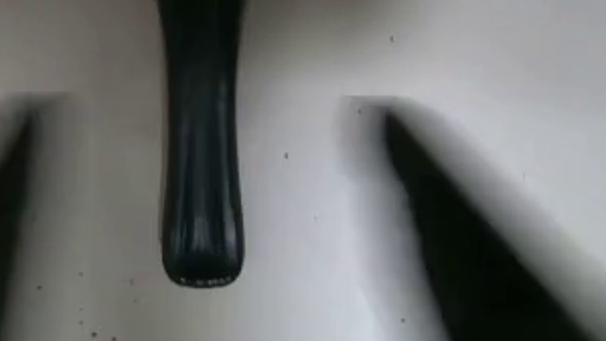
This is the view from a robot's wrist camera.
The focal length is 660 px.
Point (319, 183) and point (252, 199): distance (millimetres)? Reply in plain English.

The distance is about 20 mm.

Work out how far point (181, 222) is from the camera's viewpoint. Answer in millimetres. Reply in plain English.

Roughly 171 mm from the viewpoint.

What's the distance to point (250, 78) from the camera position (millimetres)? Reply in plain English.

Close to 178 mm.

